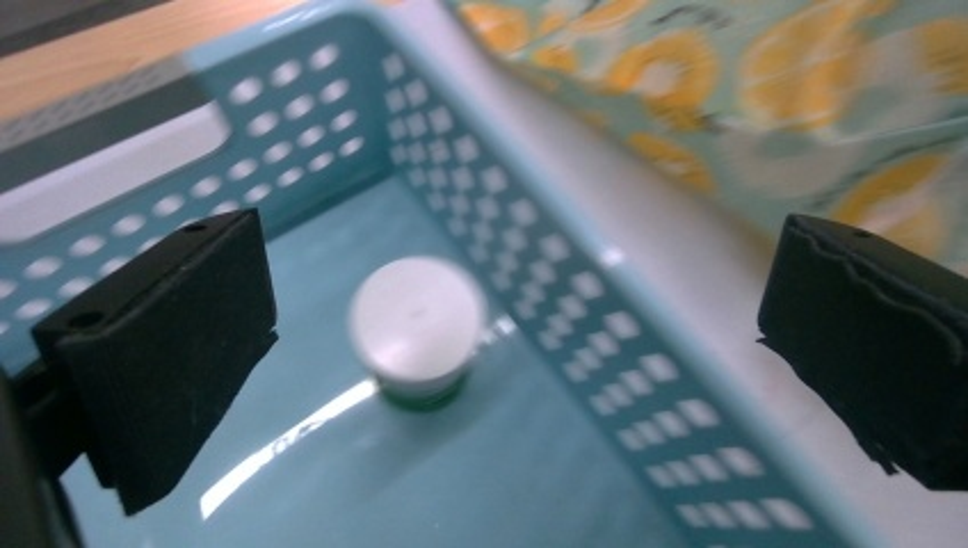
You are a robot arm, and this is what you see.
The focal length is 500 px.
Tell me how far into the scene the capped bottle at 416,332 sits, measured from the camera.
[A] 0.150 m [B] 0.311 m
[A]
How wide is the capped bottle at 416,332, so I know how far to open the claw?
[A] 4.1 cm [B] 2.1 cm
[A]
